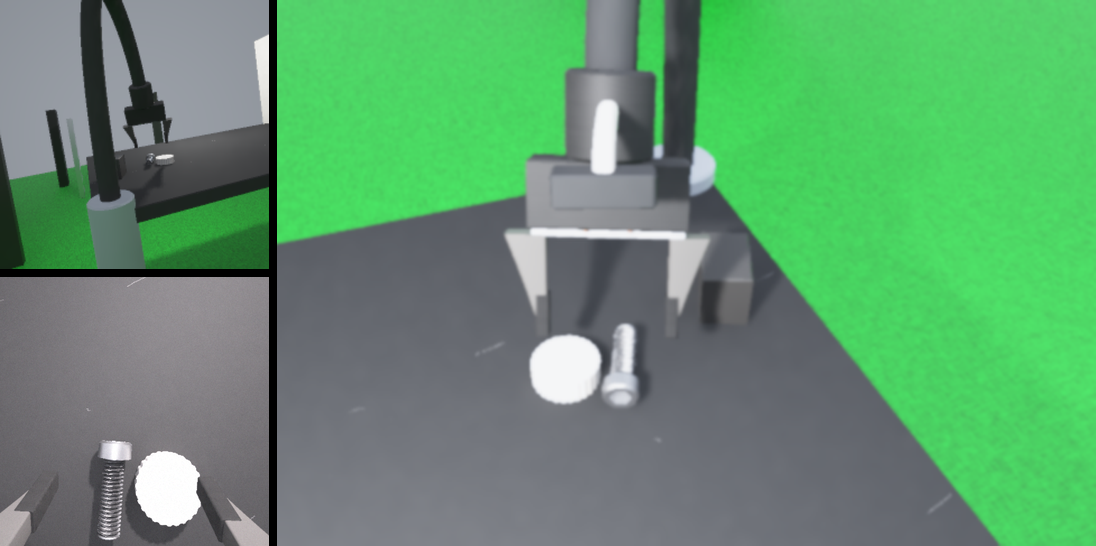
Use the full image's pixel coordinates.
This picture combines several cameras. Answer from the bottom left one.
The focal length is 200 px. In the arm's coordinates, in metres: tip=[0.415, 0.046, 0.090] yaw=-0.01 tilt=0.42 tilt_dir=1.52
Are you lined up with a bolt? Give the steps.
Bolt: at (112, 487)
Spot straight below the gripper: (126, 468)
Gap right in the image ≈ -0.012 m
Gap up in the image ≈ -0.012 m
Image right, in the arm's axes = (cos(yaw), sin(yaw)) = (cos(-0.01), sin(-0.01)) = (1.000, -0.010)
Image up, in the arm's axes = (-sin(yaw), cos(yaw)) = (0.010, 1.000)
Move = gap right × image right + gap up × image up = -0.012 × (1.000, -0.010) + (-0.012) × (0.010, 1.000) = (-0.012, -0.012) m
New position = tip + move = (0.415, 0.046) + (-0.012, -0.012) = (0.403, 0.034) m
Distance to move = √((-0.012)² + (-0.012)²) = 0.017 m
Lined up (within 0.02 m)? 0.017 < 0.02, so yes
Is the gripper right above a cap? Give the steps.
Cap: at (166, 488)
Spot straight below the gripper: (126, 468)
Gap right in the image ≈ 0.036 m
Gap up in the image ≈ -0.012 m
Image right, in the arm's axes = (cos(yaw), sin(yaw)) = (cos(-0.01), sin(-0.01)) = (1.000, -0.010)
Image up, in the arm's axes = (-sin(yaw), cos(yaw)) = (0.010, 1.000)
Move = gap right × image right + gap up × image up = 0.036 × (1.000, -0.010) + (-0.012) × (0.010, 1.000) = (0.036, -0.012) m
New position = tip + move = (0.415, 0.046) + (0.036, -0.012) = (0.451, 0.034) m
Distance to move = √(0.036² + (-0.012)²) = 0.038 m
Lined up (within 0.02 m)? 0.038 ≥ 0.02, so no
